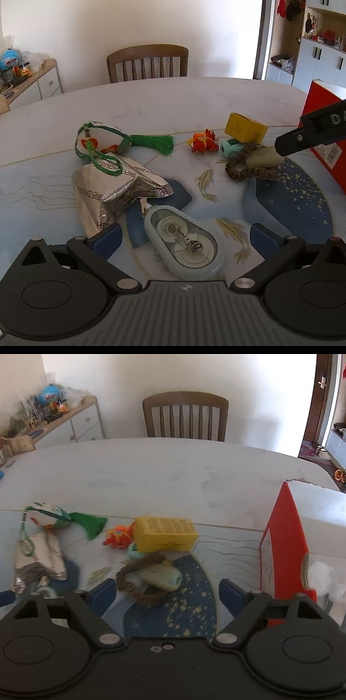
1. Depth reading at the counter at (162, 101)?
39.8 cm.
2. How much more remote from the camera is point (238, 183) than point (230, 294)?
17.7 cm.
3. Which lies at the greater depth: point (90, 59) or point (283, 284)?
Point (90, 59).
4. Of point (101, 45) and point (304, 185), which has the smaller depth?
Point (304, 185).
